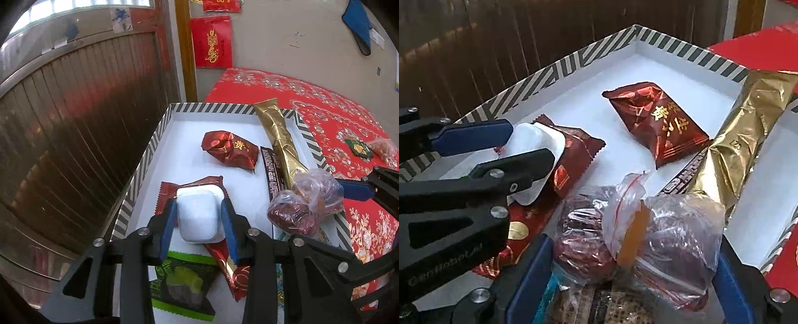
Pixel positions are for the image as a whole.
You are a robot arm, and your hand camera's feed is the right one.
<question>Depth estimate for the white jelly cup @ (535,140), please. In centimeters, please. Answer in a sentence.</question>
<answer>The distance from the camera to the white jelly cup @ (535,140) is 17.5cm.</answer>
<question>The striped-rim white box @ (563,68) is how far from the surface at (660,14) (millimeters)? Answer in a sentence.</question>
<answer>The segment joining the surface at (660,14) and the striped-rim white box @ (563,68) has a length of 364mm.</answer>
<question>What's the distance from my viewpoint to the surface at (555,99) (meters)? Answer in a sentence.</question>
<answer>The surface at (555,99) sits 0.265m from the camera.</answer>
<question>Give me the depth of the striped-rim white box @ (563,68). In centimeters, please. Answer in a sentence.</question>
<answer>The striped-rim white box @ (563,68) is at a depth of 25.3cm.</answer>
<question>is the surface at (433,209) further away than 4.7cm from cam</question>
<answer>yes</answer>
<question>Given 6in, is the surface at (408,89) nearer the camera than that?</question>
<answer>no</answer>
